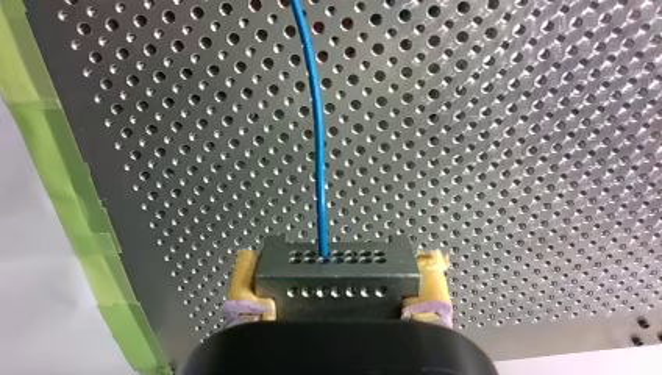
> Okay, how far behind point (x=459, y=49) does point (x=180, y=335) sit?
0.167 meters
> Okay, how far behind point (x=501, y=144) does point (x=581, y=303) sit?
0.110 meters
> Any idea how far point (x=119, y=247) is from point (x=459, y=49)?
0.340 meters
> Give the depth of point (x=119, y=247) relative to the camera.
0.435 meters
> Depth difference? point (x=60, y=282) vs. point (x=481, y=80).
0.108 meters
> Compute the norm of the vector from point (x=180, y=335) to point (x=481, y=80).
0.392 meters
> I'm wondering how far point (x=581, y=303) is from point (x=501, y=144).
0.225 meters
